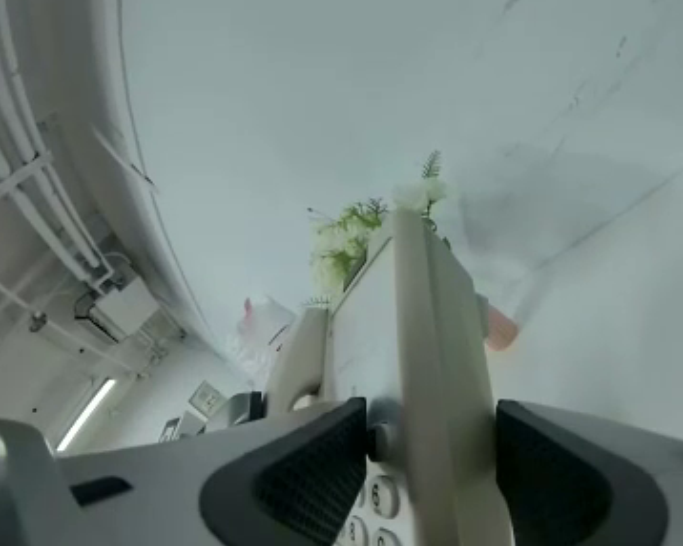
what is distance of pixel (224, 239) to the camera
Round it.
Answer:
121cm.
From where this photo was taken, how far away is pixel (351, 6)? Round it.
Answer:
33cm.
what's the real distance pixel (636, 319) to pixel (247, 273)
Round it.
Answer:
133cm.
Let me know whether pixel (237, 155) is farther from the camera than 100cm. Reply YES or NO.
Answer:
NO.
